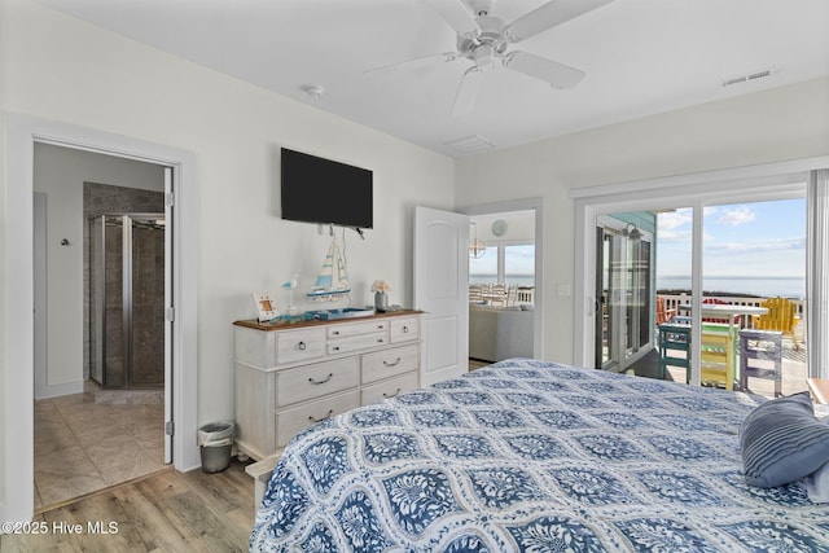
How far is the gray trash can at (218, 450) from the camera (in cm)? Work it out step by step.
Edges: (215, 421), (215, 473)
True span ~ 33.1 cm
Apparent span = 473 - 421 = 52 px
Focal length ~ 400 px
Distance = focal length * true span / apparent span = 400 * 33.1 / 52 = 254.6 cm
